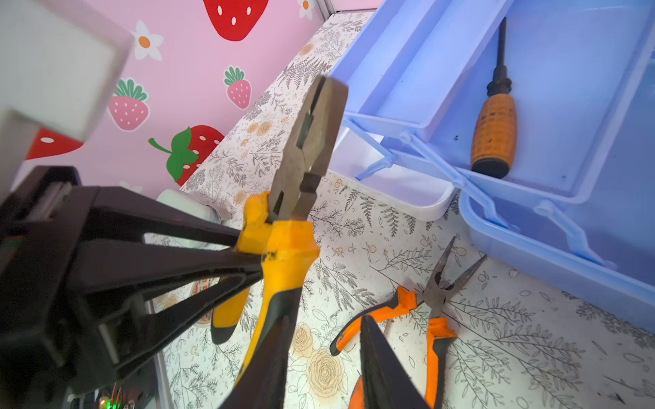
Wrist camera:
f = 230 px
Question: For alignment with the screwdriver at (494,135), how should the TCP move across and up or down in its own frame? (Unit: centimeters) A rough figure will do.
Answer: It's 12 centimeters right and 5 centimeters up.

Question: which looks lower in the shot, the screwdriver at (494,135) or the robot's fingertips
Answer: The robot's fingertips are lower in the shot.

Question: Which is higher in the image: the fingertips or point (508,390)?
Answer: In the image, the fingertips appear higher than point (508,390).

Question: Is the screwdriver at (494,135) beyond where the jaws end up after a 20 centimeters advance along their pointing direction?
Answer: No.

